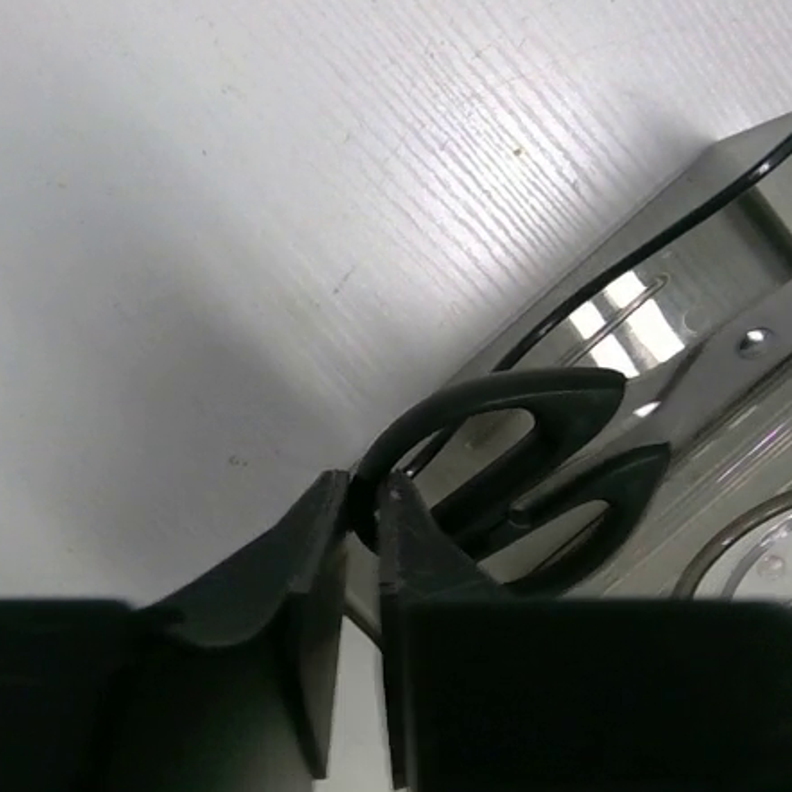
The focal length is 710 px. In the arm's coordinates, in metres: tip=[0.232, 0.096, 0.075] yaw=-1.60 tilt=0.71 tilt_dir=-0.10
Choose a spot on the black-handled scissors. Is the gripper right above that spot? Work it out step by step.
Black-handled scissors: pixel (547, 457)
Where the gripper would land: (360, 423)
Error right in the image ≈ 0.041 m
Error up in the image ≈ 0.004 m
Image right, in the arm's axes = (cos(yaw), sin(yaw)) = (cos(-1.60), sin(-1.60)) = (-0.029, -1.000)
Image up, in the arm's axes = (-sin(yaw), cos(yaw)) = (1.000, -0.029)
Move = error right * image right + error up * image up = 0.041 * (-0.029, -1.000) + 0.004 * (1.000, -0.029) = (0.003, -0.041) m
New position = tip + move = (0.232, 0.096) + (0.003, -0.041) = (0.235, 0.055) m
Length of the move = sqrt(0.003^2 + (-0.041)^2) = 0.041 m
Lined up (within 0.02 m)? 0.041 >= 0.02, so no
